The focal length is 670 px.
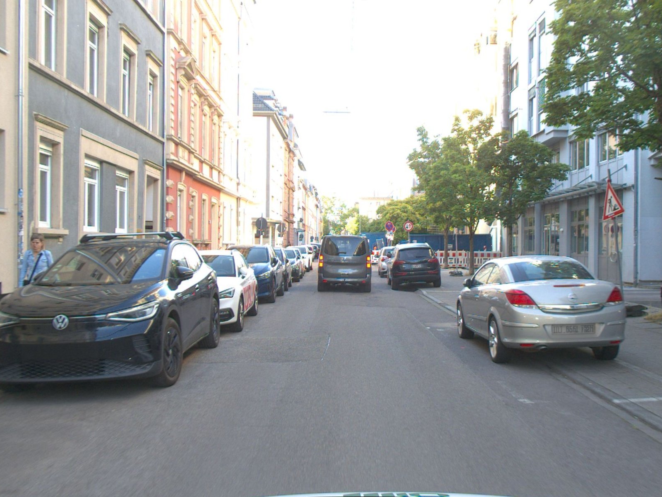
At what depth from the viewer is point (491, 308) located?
9441 millimetres

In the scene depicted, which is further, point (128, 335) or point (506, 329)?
point (506, 329)

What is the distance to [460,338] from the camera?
11522 mm

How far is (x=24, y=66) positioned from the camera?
44.3 feet

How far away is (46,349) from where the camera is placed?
22.0 feet

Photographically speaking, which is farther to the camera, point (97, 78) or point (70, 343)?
point (97, 78)

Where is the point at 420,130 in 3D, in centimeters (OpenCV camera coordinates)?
(557, -698, 4118)

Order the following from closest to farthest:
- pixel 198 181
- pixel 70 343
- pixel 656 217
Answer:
pixel 70 343, pixel 656 217, pixel 198 181

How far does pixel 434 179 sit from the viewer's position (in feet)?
107

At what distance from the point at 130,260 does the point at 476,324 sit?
6.58 metres

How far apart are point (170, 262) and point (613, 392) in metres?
5.32

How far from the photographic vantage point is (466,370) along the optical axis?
8.46 metres

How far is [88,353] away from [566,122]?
10836mm

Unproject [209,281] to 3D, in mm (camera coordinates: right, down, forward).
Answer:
(-1778, 457, 9943)

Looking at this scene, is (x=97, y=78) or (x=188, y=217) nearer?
(x=97, y=78)

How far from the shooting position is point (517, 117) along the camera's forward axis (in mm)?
38852

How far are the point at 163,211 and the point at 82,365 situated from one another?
17430 mm

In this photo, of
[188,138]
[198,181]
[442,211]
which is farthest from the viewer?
[442,211]

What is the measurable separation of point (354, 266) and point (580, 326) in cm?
1400

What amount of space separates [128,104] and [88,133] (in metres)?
3.84

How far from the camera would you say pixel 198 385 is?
7.55 m

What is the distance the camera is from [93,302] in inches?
273

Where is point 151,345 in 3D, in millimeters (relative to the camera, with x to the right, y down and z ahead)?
(-1845, 944, 6960)
